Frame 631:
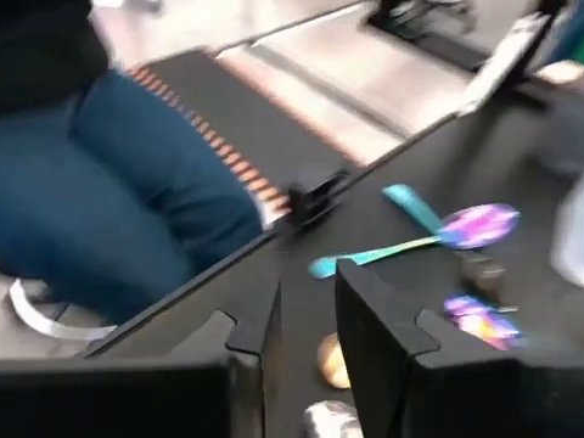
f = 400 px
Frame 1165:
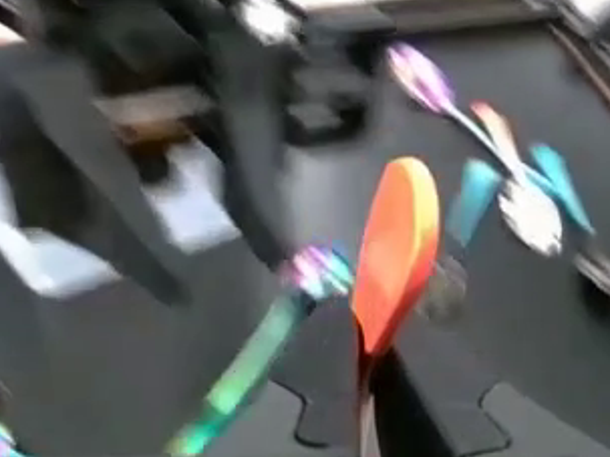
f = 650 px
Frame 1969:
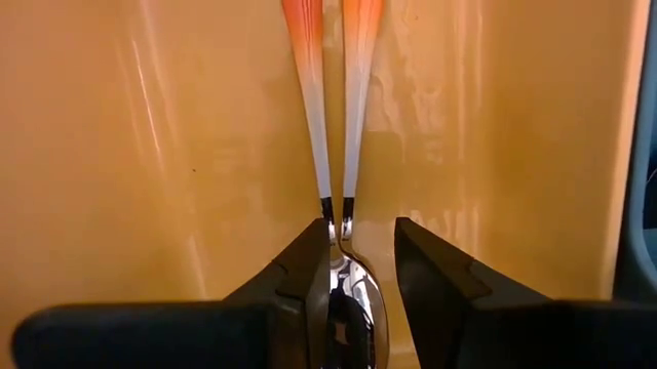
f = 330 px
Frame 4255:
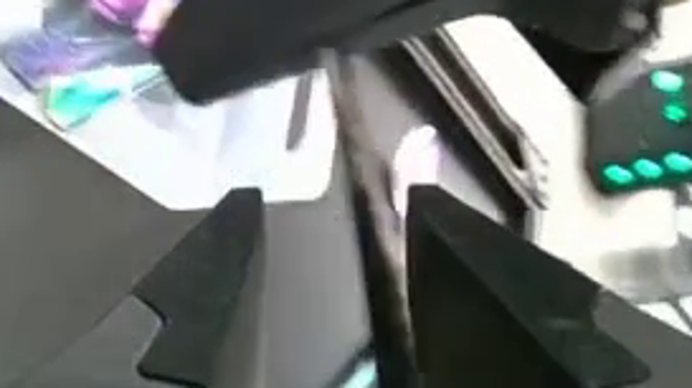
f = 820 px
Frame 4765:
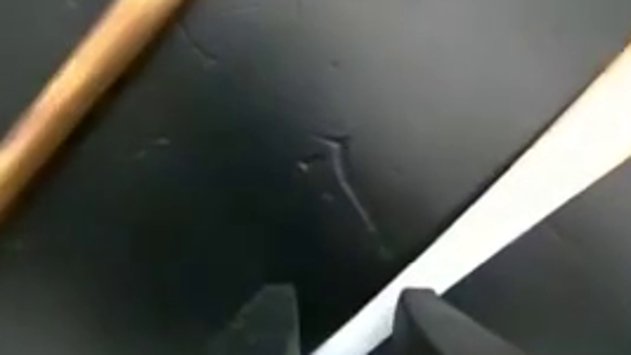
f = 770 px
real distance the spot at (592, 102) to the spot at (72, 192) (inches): 2.9
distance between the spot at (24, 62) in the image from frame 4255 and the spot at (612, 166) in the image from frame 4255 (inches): 135.5
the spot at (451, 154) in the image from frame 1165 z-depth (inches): 22.7
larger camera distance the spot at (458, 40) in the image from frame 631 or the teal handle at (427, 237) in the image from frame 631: spot at (458, 40) in the image from frame 631
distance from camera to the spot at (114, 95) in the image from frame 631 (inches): 20.8
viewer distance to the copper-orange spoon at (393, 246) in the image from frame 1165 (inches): 3.8
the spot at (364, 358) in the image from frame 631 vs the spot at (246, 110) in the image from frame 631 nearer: spot at (364, 358) in the image from frame 631
